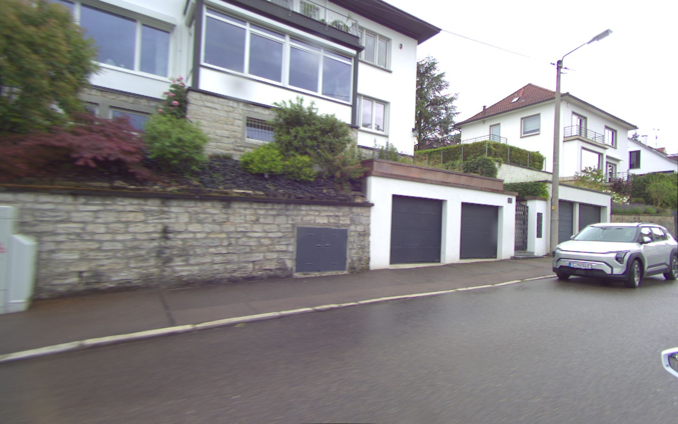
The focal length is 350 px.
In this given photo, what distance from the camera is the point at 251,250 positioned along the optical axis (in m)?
8.09

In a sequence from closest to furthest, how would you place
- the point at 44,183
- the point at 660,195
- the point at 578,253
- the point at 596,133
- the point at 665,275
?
the point at 44,183
the point at 578,253
the point at 665,275
the point at 660,195
the point at 596,133

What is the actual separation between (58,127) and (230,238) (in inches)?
150

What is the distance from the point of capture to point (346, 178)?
34.2ft

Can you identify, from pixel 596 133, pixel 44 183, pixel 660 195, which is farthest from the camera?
pixel 596 133

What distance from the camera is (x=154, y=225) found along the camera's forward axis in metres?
7.05

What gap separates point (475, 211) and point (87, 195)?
11775 millimetres

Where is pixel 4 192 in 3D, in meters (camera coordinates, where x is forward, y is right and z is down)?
(5.82, -5.66, -0.36)

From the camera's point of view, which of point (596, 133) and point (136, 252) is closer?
point (136, 252)

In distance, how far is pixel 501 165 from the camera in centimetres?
1831

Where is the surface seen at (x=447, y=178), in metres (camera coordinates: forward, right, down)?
(11.84, 3.61, -1.16)

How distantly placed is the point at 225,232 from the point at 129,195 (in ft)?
6.52

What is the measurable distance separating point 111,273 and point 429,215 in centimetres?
900

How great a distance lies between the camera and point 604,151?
31.3m

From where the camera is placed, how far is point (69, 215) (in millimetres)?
6280

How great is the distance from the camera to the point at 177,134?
24.4ft

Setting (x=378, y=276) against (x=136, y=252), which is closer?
(x=136, y=252)

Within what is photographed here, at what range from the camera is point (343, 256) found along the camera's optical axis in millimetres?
9469

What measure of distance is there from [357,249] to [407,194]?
2.65 meters

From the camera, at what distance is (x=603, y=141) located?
31.7m

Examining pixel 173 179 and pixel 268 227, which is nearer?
pixel 173 179

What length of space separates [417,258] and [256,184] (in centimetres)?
582

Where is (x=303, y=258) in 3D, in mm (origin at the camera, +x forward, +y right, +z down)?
(8706, -941, 1064)
